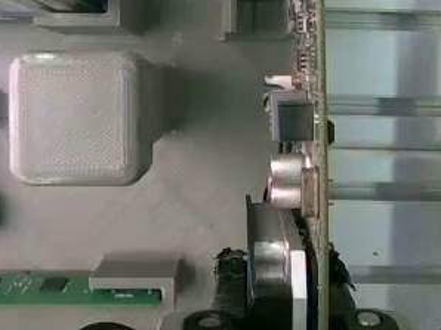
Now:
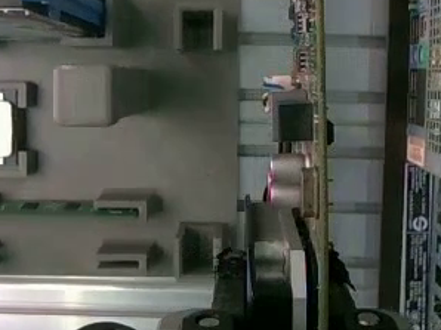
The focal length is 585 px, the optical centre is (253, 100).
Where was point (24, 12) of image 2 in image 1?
out of view
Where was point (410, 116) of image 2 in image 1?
out of view
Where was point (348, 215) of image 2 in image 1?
out of view
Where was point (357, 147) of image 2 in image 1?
out of view
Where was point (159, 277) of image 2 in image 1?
out of view
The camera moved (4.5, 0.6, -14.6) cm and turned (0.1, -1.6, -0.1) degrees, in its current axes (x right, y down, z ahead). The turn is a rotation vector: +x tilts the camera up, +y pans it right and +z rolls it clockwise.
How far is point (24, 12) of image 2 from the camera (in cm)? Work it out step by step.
Match in image 1: out of view, so can't triangulate
Depth ≈ 26.5 cm
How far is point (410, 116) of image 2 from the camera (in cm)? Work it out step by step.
Match in image 1: out of view, so can't triangulate
Depth ≈ 39.0 cm
